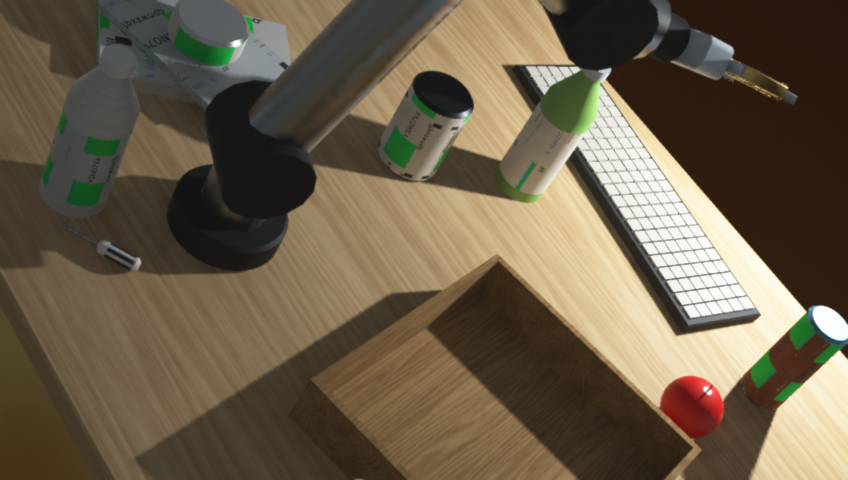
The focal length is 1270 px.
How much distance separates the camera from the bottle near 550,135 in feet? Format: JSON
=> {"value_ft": 4.7}
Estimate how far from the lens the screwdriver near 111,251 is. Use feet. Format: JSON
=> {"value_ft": 3.9}
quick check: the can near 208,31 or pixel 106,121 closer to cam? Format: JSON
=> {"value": "pixel 106,121"}
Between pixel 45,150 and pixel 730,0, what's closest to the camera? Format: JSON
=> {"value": "pixel 45,150"}
